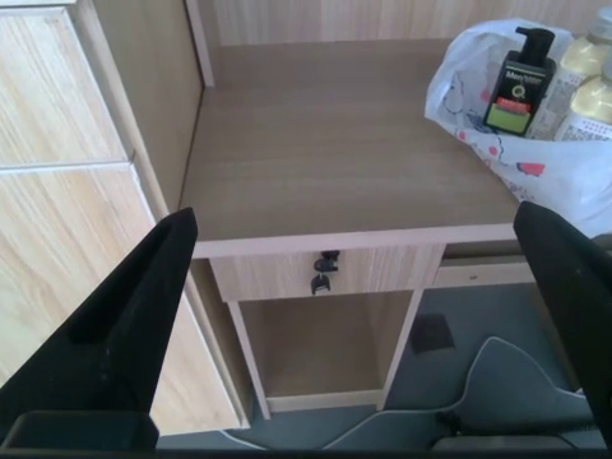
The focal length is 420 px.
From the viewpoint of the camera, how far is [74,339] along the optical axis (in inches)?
3.27

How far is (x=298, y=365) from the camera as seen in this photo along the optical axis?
97.6 centimetres

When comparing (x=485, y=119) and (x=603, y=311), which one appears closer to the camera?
(x=603, y=311)

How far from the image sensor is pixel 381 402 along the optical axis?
969mm

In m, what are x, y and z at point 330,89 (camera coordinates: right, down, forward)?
(0.041, -0.221, 0.662)

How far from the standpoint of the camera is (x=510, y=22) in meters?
0.583

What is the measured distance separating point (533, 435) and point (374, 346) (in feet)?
1.464

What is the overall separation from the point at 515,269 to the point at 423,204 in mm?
188

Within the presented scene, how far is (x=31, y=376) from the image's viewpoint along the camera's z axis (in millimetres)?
75

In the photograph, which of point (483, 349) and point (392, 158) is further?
point (483, 349)

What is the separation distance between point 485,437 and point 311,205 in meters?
0.839

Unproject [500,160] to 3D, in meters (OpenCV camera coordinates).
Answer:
(0.221, -0.078, 0.467)

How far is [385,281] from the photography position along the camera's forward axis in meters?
0.568

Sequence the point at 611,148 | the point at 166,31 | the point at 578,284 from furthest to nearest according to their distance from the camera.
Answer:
the point at 166,31, the point at 611,148, the point at 578,284

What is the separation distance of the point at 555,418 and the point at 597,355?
1.156m

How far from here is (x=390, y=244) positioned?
0.477 metres

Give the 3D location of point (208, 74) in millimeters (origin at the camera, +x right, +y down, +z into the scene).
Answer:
(-151, -241, 656)

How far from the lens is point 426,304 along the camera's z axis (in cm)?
120.1

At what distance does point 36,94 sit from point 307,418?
92.3 cm

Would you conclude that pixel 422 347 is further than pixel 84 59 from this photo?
Yes

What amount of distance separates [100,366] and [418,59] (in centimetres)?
76.0

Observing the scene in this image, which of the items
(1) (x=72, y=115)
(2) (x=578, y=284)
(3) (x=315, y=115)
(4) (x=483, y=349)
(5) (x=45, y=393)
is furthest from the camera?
(4) (x=483, y=349)

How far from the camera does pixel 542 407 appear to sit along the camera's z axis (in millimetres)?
1020
